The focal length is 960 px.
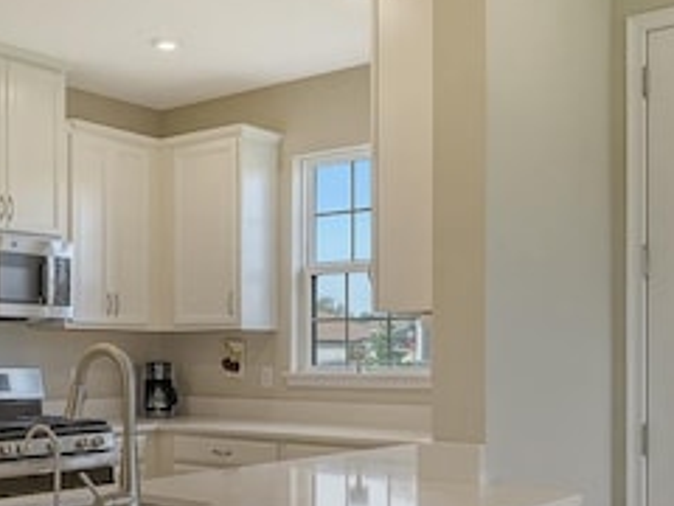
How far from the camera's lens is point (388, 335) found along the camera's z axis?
4.71 meters

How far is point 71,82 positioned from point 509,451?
3285 mm

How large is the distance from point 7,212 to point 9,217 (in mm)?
29

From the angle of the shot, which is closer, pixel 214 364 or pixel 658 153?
pixel 658 153

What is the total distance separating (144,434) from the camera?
457 cm

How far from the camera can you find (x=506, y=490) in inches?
92.5

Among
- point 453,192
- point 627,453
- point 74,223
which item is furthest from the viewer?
point 74,223

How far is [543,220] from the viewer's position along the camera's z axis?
2974mm

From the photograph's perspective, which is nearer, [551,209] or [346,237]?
[551,209]

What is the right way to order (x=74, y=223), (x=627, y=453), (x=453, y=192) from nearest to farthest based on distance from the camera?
(x=453, y=192) < (x=627, y=453) < (x=74, y=223)

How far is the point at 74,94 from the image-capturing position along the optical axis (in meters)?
5.08

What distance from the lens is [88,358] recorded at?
1.82 metres

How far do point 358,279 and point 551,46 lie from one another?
2038 mm

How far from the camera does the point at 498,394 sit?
2669 mm

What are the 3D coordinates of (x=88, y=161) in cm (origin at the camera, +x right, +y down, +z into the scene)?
(-125, -45, 479)

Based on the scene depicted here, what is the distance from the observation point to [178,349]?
17.9 feet

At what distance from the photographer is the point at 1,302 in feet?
13.7

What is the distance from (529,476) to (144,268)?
2832 millimetres

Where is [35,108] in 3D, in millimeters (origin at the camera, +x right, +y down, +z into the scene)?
(-1401, -663, 4451)

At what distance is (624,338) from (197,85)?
108 inches

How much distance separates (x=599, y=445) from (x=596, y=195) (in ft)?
2.79

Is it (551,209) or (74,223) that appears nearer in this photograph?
(551,209)

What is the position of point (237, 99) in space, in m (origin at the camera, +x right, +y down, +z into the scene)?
(-0.55, -0.82, 5.29)
